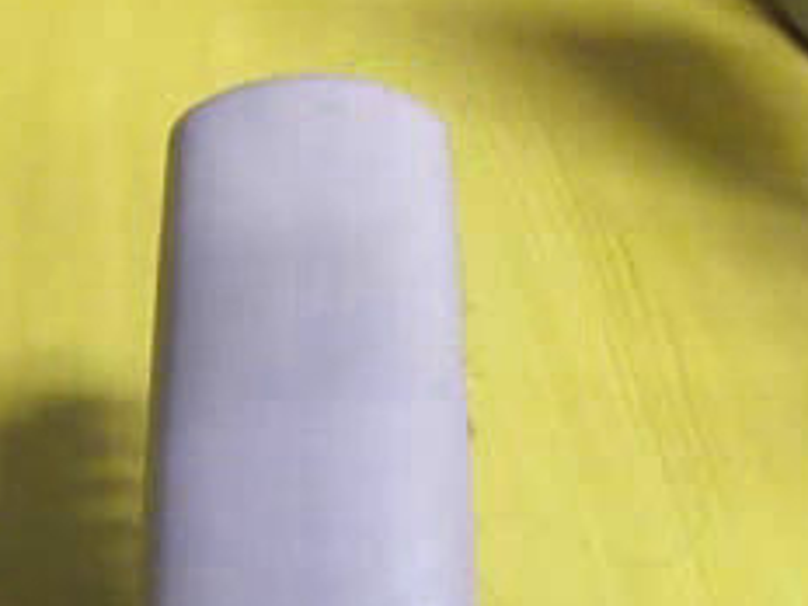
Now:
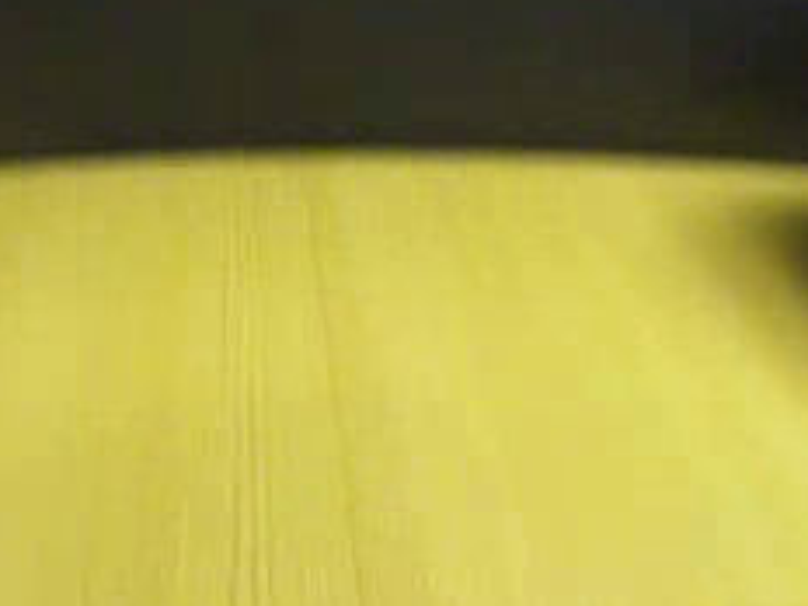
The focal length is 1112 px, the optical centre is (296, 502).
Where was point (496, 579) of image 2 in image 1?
[390, 13]
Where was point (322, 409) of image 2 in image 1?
out of view
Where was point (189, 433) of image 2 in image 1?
out of view
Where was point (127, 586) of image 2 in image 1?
out of view
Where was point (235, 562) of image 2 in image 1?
out of view
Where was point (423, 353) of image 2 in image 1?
out of view
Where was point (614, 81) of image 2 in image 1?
out of view
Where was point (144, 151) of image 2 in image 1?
out of view
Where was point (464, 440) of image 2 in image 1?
out of view
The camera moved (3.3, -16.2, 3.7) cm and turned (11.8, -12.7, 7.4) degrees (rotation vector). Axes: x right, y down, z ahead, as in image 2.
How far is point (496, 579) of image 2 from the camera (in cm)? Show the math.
Match in image 1: (390, 13)
Lens distortion: too large to triangulate
Estimated depth ≈ 35.6 cm
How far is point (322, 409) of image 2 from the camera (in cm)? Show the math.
Match in image 1: out of view, so can't triangulate
Estimated depth ≈ 42.0 cm
